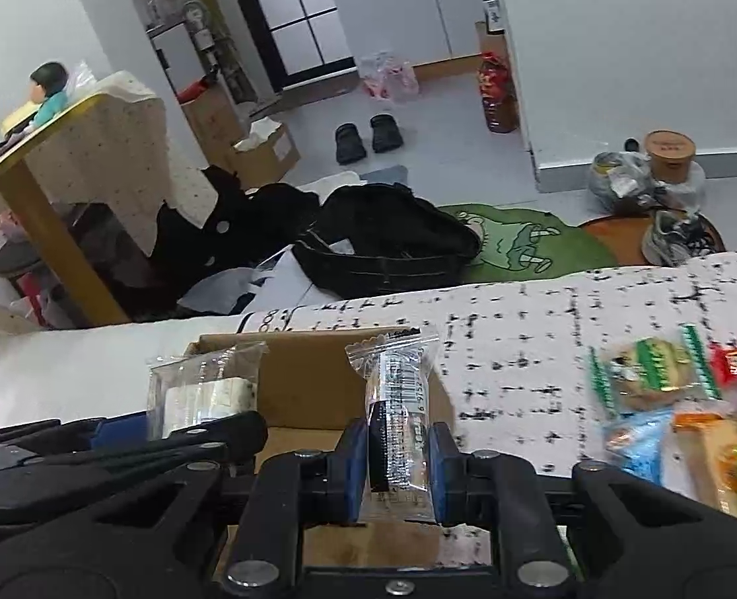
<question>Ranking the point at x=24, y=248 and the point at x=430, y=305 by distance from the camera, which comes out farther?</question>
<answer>the point at x=24, y=248</answer>
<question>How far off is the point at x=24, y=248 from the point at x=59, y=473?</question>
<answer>1488 millimeters</answer>
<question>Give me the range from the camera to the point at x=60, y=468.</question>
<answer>120 millimeters</answer>
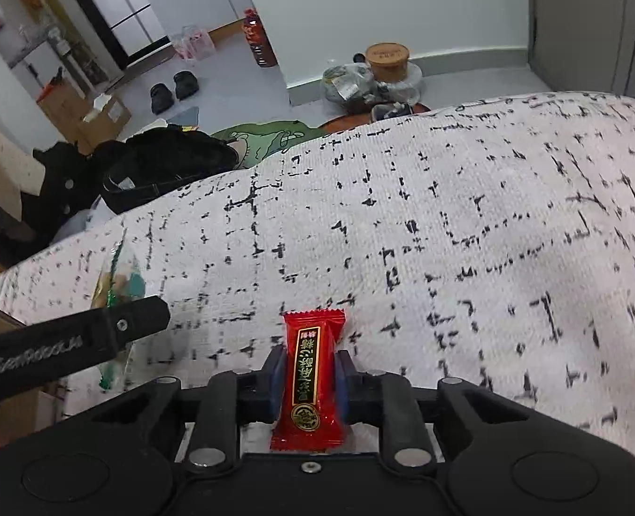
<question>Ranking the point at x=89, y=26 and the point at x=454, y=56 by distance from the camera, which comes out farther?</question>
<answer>the point at x=89, y=26</answer>
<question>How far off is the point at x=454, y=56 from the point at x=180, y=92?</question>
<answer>1246 millimeters</answer>
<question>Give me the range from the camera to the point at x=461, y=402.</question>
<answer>75 millimeters</answer>
